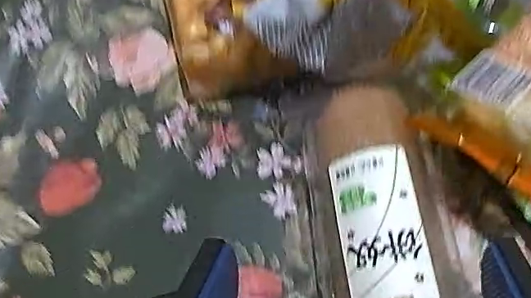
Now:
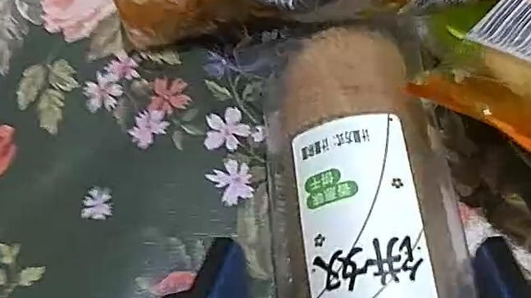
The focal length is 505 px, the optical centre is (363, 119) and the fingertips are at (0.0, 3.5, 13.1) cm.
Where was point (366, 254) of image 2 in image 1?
[383, 242]
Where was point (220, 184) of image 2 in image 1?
[270, 202]
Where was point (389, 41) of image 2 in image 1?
[395, 92]
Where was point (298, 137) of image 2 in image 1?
[332, 165]
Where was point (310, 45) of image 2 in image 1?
[337, 97]
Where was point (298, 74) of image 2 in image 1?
[330, 119]
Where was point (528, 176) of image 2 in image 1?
[500, 190]
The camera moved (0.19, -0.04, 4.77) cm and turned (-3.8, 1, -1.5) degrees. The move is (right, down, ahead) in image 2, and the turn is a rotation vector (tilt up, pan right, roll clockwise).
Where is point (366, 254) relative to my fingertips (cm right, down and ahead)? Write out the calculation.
In image 1: (383, 242)
Lens distortion: small
Without the rotation = (383, 242) rotated by (3.8, -1, 1.5) degrees = (371, 207)
Shift in y = 207 - 254 = -47 px
Pixels from centre = 207 - 119 = 88 px
Depth = (focal length × move down - pixels from centre × move ahead) / shift = (505 × (-0.04) - 88 × 4.77) / (-47) = (-20.2 - 419.76) / (-47) = -439.96 / (-47) = 9.4 cm
Right of the camera = (x - centre x) × depth / focal length = (366 - 363) × 9.4 / 505 = 0.1 cm
Down from the camera = (y - centre y) × depth / focal length = (254 - 119) × 9.4 / 505 = 2.5 cm
Offset = (right, down, depth) - fingertips = (0.1, 2.5, 9.4) - (0.0, 3.5, 13.1) = (0.1, -1.0, -3.7) cm
Between the fingers? no
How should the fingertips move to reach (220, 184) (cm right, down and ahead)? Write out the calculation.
In image 1: (270, 202)
Lens distortion: too large to triangulate
Estimated depth ≈ 13.5 cm
Right of the camera ≈ -4.0 cm
Down from the camera ≈ 1.8 cm
Offset = (right, down, depth) - fingertips = (-4.0, 1.8, 13.5) - (0.0, 3.5, 13.1) = (-4.0, -1.7, 0.4) cm
Between the fingers? maybe
